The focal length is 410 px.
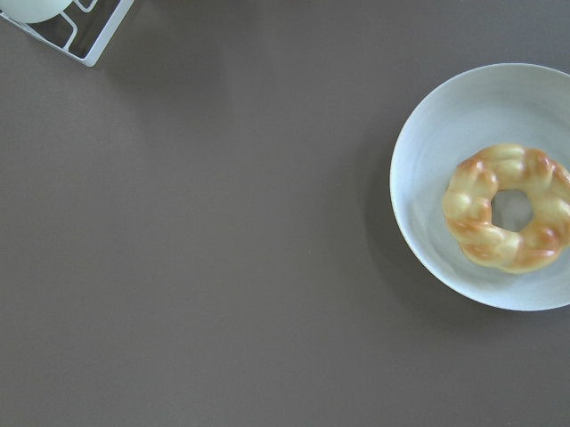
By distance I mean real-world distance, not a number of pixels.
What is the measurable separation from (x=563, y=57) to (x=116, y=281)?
0.434 metres

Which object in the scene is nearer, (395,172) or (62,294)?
(395,172)

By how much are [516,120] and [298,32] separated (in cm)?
20.3

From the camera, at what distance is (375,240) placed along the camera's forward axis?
351 mm

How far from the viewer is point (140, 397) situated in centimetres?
35.3

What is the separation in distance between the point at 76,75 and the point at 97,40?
3.9cm

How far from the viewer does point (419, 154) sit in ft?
1.140

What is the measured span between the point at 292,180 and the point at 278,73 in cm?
9.9

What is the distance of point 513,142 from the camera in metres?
0.346

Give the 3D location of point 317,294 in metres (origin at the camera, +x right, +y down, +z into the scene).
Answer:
(0.027, 0.067, 0.350)

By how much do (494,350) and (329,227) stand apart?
16.5 cm

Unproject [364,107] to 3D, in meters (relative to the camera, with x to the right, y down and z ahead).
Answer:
(0.070, -0.096, 0.364)

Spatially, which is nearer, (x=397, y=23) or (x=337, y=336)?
(x=337, y=336)

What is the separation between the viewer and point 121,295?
0.364 metres

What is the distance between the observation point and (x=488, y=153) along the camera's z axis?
32.7cm

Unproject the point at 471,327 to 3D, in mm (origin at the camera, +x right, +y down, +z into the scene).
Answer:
(151, 91, 336)

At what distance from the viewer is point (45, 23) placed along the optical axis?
0.375 meters

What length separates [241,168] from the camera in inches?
14.49

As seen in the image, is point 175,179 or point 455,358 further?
point 175,179

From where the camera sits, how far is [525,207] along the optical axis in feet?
1.103

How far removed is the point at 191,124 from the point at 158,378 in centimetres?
22.4
